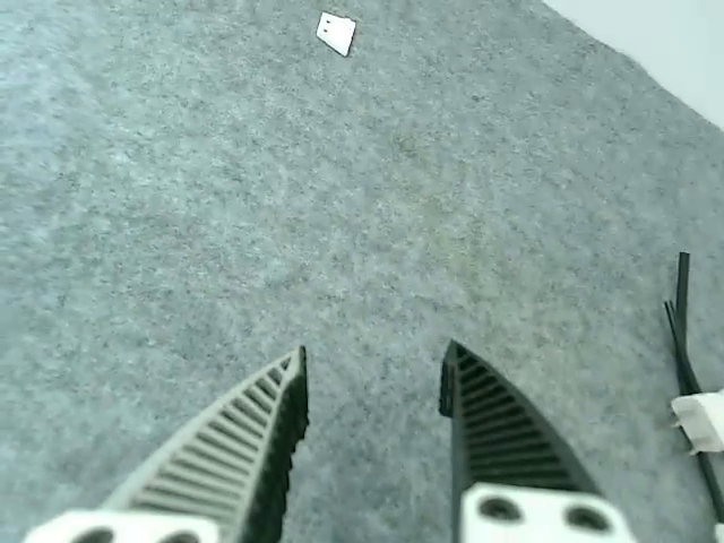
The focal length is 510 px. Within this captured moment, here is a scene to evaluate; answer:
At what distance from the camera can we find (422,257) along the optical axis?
239 millimetres

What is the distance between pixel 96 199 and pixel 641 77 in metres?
0.345

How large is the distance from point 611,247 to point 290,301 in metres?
0.175

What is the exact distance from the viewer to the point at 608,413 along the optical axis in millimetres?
227

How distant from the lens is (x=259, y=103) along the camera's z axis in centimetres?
25.6

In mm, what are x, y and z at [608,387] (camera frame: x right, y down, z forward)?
(113, 52, 233)

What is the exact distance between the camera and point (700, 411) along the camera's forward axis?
0.218 metres

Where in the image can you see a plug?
(701, 420)

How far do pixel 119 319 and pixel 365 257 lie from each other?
4.08 inches

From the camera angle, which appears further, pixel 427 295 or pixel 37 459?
pixel 427 295

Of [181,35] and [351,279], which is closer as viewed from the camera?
[351,279]

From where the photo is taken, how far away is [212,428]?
0.317ft

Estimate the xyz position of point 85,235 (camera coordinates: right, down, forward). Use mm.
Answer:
(-108, -14, 203)

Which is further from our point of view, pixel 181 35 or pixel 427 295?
pixel 181 35

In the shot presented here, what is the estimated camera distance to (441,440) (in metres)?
0.202

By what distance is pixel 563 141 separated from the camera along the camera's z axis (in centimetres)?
29.9

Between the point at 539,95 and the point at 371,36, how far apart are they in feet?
0.353

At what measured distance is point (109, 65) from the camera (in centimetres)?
24.3
